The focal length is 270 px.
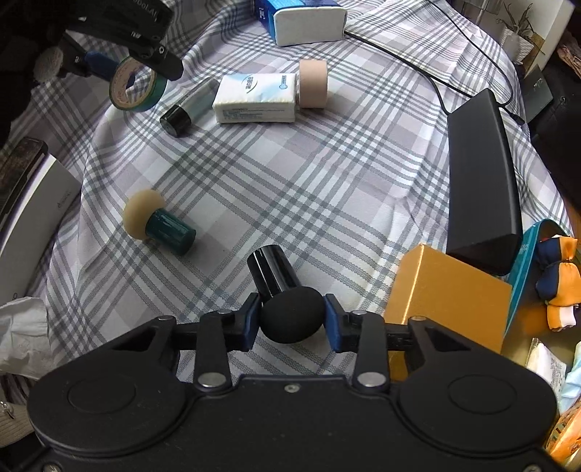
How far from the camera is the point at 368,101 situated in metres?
0.251

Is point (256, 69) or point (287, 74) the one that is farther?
point (256, 69)

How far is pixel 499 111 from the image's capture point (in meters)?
0.173

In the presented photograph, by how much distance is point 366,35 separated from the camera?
314 millimetres

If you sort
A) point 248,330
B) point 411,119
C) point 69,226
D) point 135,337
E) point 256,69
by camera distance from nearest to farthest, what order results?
1. point 135,337
2. point 248,330
3. point 69,226
4. point 411,119
5. point 256,69

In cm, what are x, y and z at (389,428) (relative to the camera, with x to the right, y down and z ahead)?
(1.9, 3.7, 4.1)

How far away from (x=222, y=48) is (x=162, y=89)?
0.695 feet

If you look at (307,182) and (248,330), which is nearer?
(248,330)

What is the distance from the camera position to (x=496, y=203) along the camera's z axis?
0.491 feet

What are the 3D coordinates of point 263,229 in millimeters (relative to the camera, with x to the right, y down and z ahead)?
(-22, -6, 197)

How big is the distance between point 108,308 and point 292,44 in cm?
36.8

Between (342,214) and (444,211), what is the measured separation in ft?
0.297

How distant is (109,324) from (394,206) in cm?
24.2

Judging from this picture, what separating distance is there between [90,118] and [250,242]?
276 mm

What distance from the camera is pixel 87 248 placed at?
187 mm

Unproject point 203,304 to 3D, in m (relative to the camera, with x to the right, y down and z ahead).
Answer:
(-0.062, 0.045, 0.177)

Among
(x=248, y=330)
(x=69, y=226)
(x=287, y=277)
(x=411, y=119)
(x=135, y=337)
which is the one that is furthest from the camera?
(x=411, y=119)

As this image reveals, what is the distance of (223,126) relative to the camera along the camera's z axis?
23.8cm

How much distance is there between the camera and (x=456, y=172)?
204 millimetres

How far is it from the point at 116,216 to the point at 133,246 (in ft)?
0.129

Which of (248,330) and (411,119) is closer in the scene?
(248,330)

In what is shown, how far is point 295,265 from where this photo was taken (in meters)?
0.187

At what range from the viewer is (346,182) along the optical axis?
212mm
